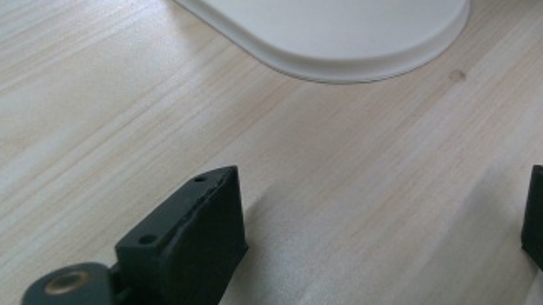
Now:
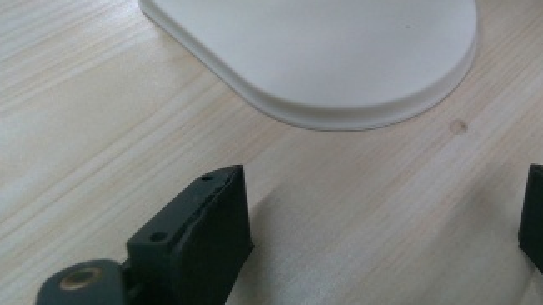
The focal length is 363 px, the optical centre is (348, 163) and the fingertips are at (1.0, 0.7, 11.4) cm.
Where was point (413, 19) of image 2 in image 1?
out of view
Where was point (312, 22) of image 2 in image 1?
out of view
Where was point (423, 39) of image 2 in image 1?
out of view
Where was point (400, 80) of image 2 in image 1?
[403, 34]
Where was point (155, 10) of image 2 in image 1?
out of view
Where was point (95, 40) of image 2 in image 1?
[102, 15]
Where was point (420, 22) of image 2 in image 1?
out of view
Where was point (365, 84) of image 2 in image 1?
[371, 38]
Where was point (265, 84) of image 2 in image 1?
[279, 41]
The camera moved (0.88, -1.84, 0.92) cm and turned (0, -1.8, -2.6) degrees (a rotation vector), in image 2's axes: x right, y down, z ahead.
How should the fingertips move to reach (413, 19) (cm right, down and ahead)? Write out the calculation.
Match in image 1: out of view, so can't triangulate
Depth by eye ~ 14.3 cm
Right of the camera = (x - centre x) * depth / focal length = (413 - 348) * 14.3 / 363 = 2.6 cm
Down from the camera = (y - centre y) * depth / focal length = (19 - 163) * 14.3 / 363 = -5.7 cm
From the fingertips = (right, down, depth) - fingertips = (2.6, -5.7, 14.3) - (1.0, 0.7, 11.4) = (1.6, -6.4, 2.9) cm
Between the fingers? no
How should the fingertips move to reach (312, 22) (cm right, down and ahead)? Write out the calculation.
Match in image 1: out of view, so can't triangulate
Depth by eye ~ 14.1 cm
Right of the camera = (x - centre x) * depth / focal length = (312 - 348) * 14.1 / 363 = -1.4 cm
Down from the camera = (y - centre y) * depth / focal length = (22 - 163) * 14.1 / 363 = -5.5 cm
From the fingertips = (right, down, depth) - fingertips = (-1.4, -5.5, 14.1) - (1.0, 0.7, 11.4) = (-2.4, -6.2, 2.7) cm
Between the fingers? no
